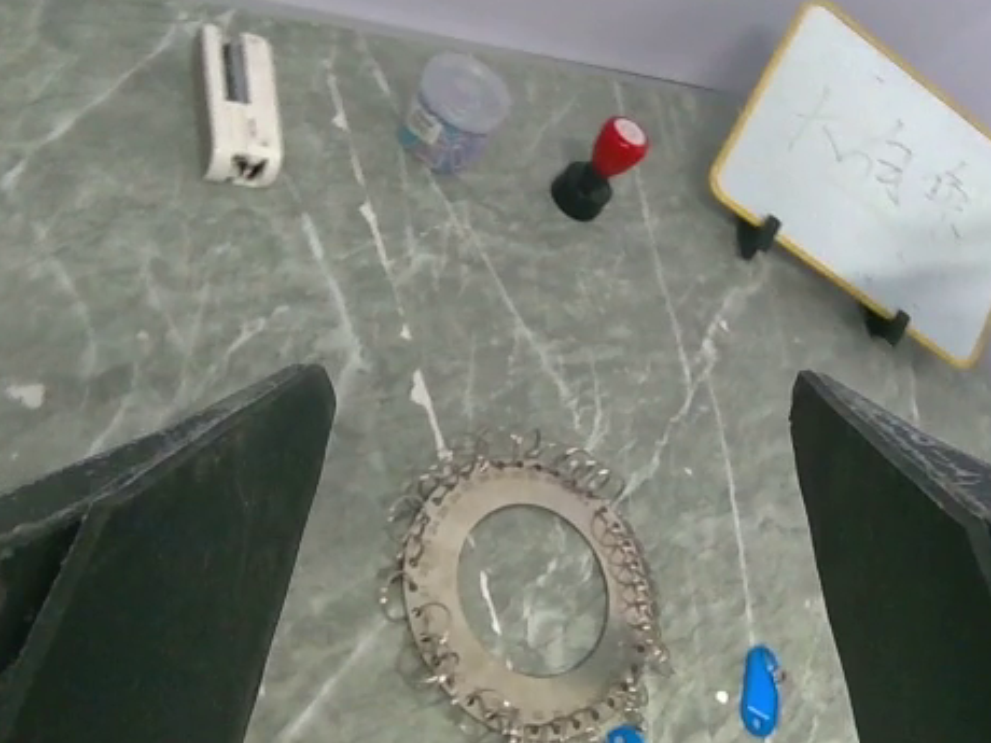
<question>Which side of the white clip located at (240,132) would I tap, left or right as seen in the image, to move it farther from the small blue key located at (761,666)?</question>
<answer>right</answer>
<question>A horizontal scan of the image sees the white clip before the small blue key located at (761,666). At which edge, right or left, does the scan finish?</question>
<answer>right</answer>
